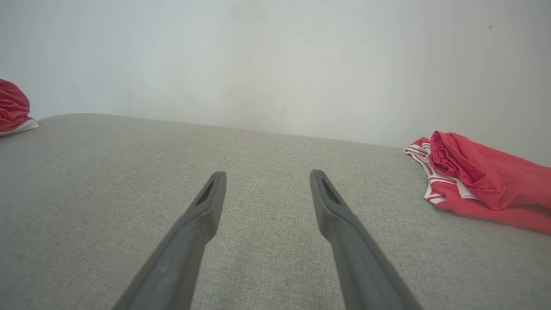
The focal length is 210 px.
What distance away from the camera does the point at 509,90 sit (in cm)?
39.8

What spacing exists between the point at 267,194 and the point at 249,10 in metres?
0.43

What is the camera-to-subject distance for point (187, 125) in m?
0.41

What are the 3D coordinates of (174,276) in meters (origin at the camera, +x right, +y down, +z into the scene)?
(-0.030, 0.031, 0.060)

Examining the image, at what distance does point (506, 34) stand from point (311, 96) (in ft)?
1.25

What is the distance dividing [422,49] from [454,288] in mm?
446

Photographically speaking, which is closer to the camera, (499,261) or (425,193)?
(499,261)

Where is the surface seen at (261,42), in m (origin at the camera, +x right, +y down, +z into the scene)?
(-0.034, -0.288, 0.470)

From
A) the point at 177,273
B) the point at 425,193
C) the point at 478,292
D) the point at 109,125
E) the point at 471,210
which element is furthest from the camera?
the point at 109,125

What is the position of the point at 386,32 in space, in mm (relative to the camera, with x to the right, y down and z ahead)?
(218, -272, 408)

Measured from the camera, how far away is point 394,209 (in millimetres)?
212

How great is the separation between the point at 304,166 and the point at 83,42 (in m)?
0.76

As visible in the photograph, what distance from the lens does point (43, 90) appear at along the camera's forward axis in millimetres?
702

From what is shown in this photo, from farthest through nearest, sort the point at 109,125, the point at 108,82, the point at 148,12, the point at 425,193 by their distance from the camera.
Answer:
1. the point at 108,82
2. the point at 148,12
3. the point at 109,125
4. the point at 425,193

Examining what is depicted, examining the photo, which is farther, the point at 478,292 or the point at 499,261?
the point at 499,261

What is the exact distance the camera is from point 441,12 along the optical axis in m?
0.37

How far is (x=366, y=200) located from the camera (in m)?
0.22

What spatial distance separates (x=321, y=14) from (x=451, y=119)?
1.179 feet

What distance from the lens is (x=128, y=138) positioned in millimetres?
333

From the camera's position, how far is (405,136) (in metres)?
0.49

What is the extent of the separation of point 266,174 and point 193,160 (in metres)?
0.10

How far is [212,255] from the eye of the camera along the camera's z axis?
0.16m
